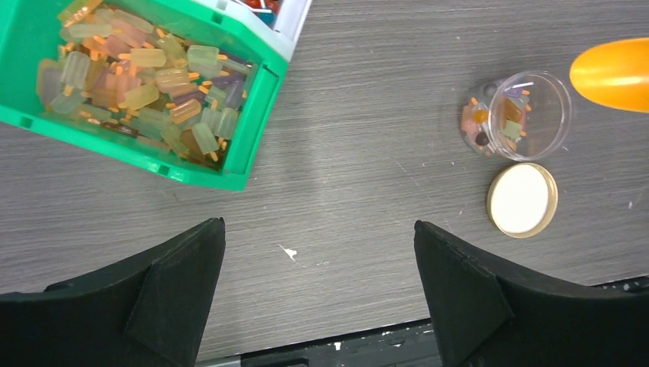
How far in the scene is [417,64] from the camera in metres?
0.337

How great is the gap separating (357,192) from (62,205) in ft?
0.895

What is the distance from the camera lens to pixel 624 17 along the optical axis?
1.234ft

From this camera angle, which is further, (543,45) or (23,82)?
(543,45)

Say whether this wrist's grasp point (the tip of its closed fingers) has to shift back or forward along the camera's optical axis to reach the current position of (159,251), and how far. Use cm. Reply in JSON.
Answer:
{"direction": "back", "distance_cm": 4.8}

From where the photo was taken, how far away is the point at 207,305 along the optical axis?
0.420 feet

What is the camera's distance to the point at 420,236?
0.140 m

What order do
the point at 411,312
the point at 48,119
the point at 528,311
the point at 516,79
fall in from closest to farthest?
the point at 528,311, the point at 48,119, the point at 516,79, the point at 411,312

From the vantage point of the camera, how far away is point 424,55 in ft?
1.107

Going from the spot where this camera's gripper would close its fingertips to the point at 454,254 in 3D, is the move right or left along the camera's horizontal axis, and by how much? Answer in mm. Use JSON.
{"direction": "right", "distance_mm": 44}

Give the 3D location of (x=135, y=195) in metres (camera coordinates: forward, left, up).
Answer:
(0.302, 0.174, -0.009)

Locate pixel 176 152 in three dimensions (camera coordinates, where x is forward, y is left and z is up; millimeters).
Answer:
(278, 125, 28)

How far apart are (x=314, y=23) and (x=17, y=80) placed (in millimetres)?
235

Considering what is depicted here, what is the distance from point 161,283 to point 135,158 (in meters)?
0.167

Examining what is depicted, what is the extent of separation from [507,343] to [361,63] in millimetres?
297

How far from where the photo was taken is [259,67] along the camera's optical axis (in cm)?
26.8

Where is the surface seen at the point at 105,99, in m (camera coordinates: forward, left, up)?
(0.265, 0.177, 0.070)

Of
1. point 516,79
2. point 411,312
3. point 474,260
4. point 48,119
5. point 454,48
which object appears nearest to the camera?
point 474,260

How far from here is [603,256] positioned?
0.410 m

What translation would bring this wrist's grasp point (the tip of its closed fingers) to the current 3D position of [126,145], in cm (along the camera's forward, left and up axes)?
(8.3, 13.7, 4.6)

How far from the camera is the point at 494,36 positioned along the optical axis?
0.349 m

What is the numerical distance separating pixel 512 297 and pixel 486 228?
13.19 inches

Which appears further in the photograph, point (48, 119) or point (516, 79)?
point (516, 79)

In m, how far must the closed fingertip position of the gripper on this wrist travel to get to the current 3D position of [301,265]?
0.202

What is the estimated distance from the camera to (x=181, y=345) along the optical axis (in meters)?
0.104

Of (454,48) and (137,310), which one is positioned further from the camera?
(454,48)

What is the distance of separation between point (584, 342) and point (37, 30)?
0.325 metres
